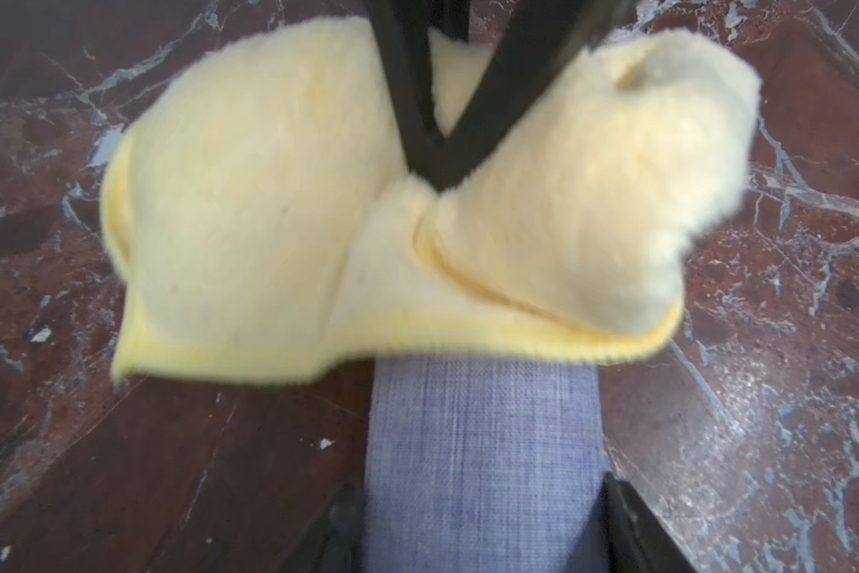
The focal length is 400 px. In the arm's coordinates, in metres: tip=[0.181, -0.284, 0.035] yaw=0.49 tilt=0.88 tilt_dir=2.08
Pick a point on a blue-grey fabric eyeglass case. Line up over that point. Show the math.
Blue-grey fabric eyeglass case: at (478, 466)
Spot straight below the gripper: (485, 505)
Offset right in the image ≈ -0.001 m
Offset up in the image ≈ 0.009 m
Image right, in the arm's axes = (cos(yaw), sin(yaw)) = (cos(0.49), sin(0.49)) = (0.882, 0.471)
Image up, in the arm's axes = (-sin(yaw), cos(yaw)) = (-0.471, 0.882)
Move = offset right · image right + offset up · image up = -0.001 · (0.882, 0.471) + 0.009 · (-0.471, 0.882) = (-0.005, 0.007) m
Target = tip + move = (0.181, -0.284) + (-0.005, 0.007) = (0.176, -0.277) m
Length of the move = √((-0.005)² + 0.007²) = 0.009 m
Lined up before moving (within 0.02 m)? 0.009 < 0.02, so yes
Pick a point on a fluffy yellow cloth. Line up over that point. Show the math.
Fluffy yellow cloth: at (410, 202)
Spot straight below the gripper: (485, 505)
Offset right in the image ≈ -0.017 m
Offset up in the image ≈ 0.064 m
Image right, in the arm's axes = (cos(yaw), sin(yaw)) = (cos(0.49), sin(0.49)) = (0.882, 0.471)
Image up, in the arm's axes = (-sin(yaw), cos(yaw)) = (-0.471, 0.882)
Move = offset right · image right + offset up · image up = -0.017 · (0.882, 0.471) + 0.064 · (-0.471, 0.882) = (-0.045, 0.048) m
Target = tip + move = (0.181, -0.284) + (-0.045, 0.048) = (0.136, -0.236) m
Length of the move = √((-0.045)² + 0.048²) = 0.066 m
Lined up before moving (within 0.02 m)? 0.066 ≥ 0.02, so no
